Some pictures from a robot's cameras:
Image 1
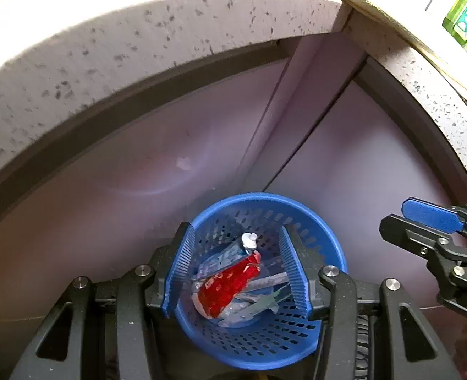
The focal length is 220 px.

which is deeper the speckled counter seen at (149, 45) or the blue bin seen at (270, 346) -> The blue bin.
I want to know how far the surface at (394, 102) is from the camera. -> About 14.8 cm.
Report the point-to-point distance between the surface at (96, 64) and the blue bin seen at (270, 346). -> About 37.5 cm.
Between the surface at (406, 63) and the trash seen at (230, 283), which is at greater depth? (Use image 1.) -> The trash seen at (230, 283).
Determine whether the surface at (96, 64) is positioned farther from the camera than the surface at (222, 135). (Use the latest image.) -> No.
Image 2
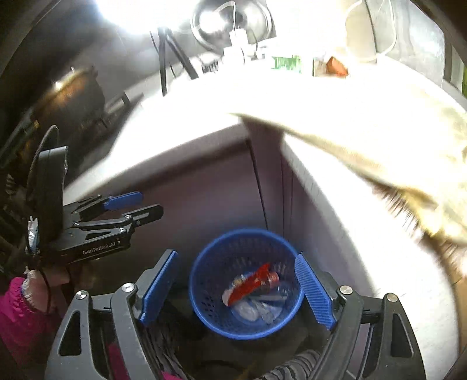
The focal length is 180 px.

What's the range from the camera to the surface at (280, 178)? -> About 36.1 cm.
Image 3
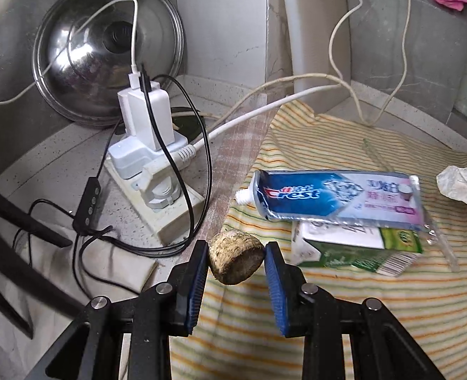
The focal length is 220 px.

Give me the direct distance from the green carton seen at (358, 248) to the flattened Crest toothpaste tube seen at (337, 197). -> About 4.1 cm.
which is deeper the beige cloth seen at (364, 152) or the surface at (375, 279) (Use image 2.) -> The beige cloth seen at (364, 152).
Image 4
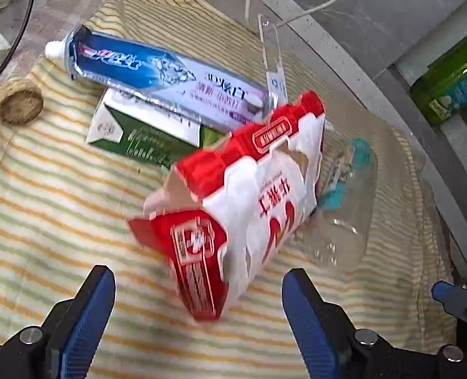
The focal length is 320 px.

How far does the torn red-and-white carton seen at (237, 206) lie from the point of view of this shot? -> About 14.5 cm.
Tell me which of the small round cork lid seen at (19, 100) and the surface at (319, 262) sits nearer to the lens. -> The small round cork lid seen at (19, 100).
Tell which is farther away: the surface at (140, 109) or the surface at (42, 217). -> The surface at (140, 109).
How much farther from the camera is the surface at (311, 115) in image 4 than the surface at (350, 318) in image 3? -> 13.8 cm.
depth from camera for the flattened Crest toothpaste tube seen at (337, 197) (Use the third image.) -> About 14.6 cm.
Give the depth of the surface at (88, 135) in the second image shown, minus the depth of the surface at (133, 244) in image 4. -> 17.6 cm.
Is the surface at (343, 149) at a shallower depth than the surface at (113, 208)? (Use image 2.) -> Yes.
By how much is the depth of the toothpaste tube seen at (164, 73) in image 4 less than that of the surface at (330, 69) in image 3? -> 15.3 cm.
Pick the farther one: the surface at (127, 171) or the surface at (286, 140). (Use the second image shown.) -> The surface at (127, 171).
